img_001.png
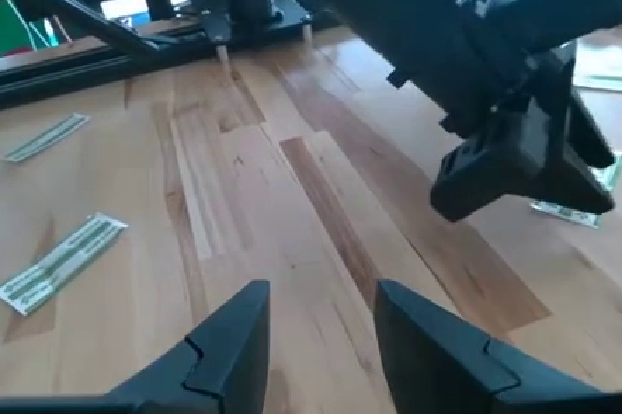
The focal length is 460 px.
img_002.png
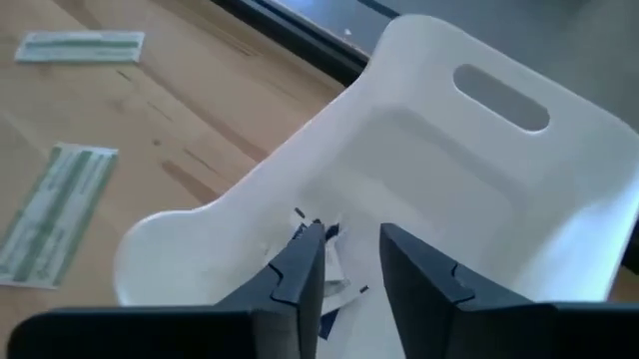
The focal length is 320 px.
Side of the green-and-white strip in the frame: left.
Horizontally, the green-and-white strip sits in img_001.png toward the left.
